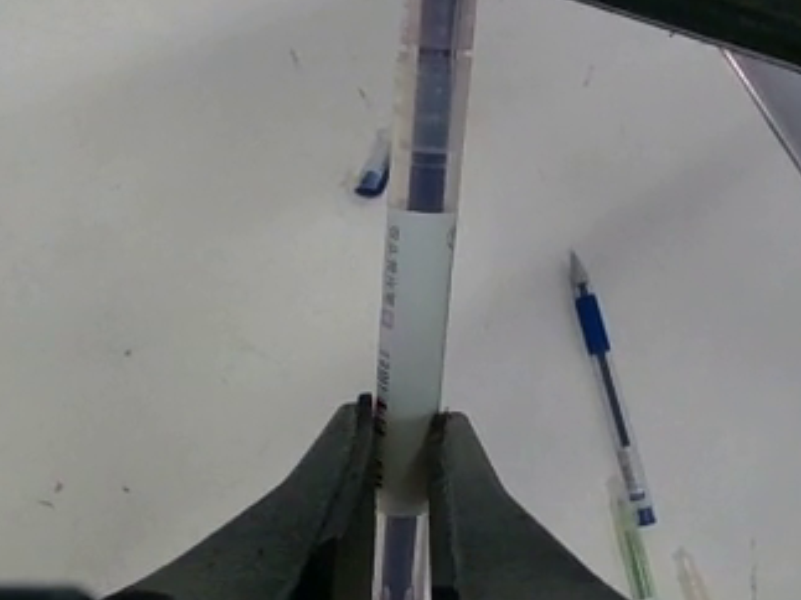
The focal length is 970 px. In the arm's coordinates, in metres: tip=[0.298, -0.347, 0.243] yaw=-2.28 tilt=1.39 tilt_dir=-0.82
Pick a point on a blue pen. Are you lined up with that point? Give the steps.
Blue pen: pixel (586, 306)
Spot straight below the gripper: (409, 429)
Error right in the picture ≈ 0.204 m
Error up in the picture ≈ 0.170 m
Picture right, in the arm's axes = (cos(yaw), sin(yaw)) = (cos(-2.28), sin(-2.28)) = (-0.651, -0.759)
Picture up, in the arm's axes = (-sin(yaw), cos(yaw)) = (0.759, -0.651)
Move = error right · picture right + error up · picture up = 0.204 · (-0.651, -0.759) + 0.170 · (0.759, -0.651) = (-0.004, -0.266) m
Target = tip + move = (0.298, -0.347) + (-0.004, -0.266) = (0.294, -0.613) m
Length of the move = √((-0.004)² + (-0.266)²) = 0.266 m
Lined up (within 0.02 m)? 0.266 ≥ 0.02, so no
